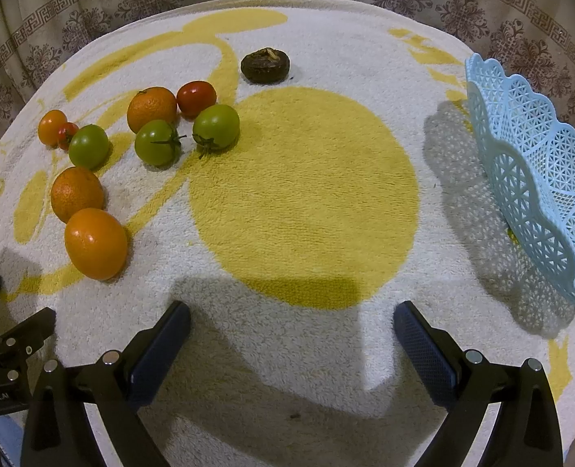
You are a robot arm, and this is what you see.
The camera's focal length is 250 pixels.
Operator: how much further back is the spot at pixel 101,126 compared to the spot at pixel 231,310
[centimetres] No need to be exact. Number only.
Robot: 5
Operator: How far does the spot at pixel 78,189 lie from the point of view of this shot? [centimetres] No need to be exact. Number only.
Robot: 10
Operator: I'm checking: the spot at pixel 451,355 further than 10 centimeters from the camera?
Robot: no
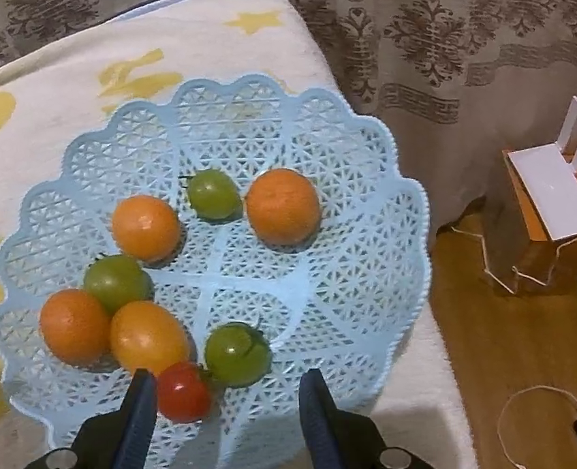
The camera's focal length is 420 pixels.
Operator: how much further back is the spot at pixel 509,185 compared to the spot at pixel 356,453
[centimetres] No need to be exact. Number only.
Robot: 73
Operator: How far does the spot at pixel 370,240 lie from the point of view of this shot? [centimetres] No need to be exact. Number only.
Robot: 19
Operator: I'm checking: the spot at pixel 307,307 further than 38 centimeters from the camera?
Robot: no
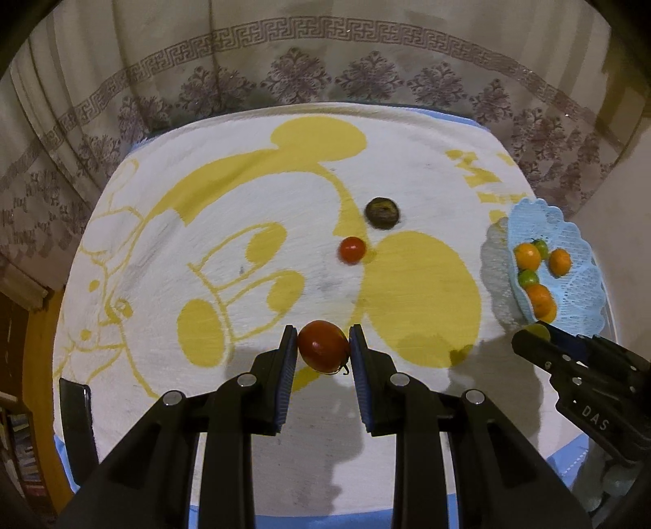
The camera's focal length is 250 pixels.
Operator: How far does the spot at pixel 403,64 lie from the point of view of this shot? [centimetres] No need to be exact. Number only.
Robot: 36
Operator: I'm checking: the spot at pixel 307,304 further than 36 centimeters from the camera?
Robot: no
